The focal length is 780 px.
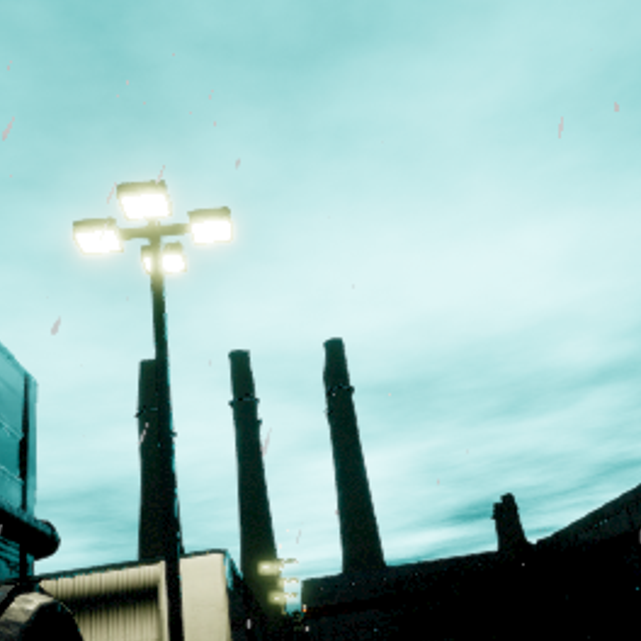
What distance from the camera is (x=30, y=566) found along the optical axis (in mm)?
28017

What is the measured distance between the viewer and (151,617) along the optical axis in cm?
1213

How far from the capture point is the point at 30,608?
388 centimetres

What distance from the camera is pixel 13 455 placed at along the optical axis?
28.6 metres

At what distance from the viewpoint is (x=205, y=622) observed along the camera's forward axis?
468 inches

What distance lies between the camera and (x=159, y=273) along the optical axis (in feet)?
40.3

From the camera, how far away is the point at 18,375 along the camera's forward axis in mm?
29795
